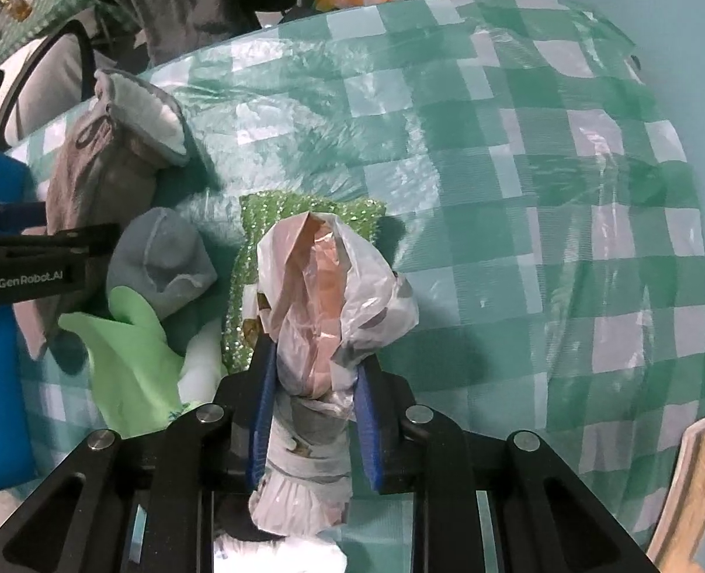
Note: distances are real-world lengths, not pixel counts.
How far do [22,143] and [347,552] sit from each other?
0.451 m

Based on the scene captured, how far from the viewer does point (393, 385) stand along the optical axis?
9.5 centimetres

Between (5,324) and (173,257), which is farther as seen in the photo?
(5,324)

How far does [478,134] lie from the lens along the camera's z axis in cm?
17.4

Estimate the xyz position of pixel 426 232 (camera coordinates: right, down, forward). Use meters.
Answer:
(0.037, -0.026, 0.175)

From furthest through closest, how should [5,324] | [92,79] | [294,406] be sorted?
[92,79]
[5,324]
[294,406]

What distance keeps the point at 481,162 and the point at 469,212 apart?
0.029 meters

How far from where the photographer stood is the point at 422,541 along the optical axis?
1.90 inches

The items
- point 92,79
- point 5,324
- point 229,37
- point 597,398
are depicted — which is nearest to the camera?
point 597,398

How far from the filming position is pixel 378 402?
0.284 ft

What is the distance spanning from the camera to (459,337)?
16.9 cm

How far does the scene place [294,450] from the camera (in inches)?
4.61

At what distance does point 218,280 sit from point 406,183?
113 millimetres

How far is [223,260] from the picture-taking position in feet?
0.621

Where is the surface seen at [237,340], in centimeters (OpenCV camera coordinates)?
(-5.8, 2.8, 17.6)

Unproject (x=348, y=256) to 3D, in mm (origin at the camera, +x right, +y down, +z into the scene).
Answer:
(-1, -10, 114)

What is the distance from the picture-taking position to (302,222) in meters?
0.116

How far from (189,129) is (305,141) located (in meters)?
0.082

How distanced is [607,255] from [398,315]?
0.136m

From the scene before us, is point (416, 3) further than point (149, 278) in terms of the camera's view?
Yes

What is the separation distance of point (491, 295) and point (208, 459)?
0.476ft

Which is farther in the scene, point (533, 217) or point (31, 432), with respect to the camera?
point (31, 432)

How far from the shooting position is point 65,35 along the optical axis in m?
0.378
